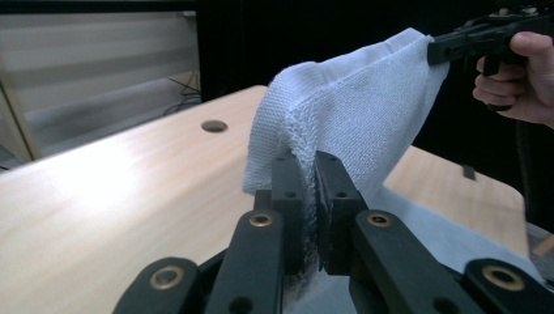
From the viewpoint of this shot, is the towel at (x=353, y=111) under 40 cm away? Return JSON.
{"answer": true}
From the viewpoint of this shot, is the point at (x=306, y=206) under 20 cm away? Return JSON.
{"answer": true}
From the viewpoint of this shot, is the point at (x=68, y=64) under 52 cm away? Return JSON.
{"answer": false}
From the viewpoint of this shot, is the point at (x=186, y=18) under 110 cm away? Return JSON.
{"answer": false}
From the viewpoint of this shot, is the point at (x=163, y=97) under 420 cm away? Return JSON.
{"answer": true}
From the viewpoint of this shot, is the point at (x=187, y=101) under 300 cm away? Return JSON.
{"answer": true}
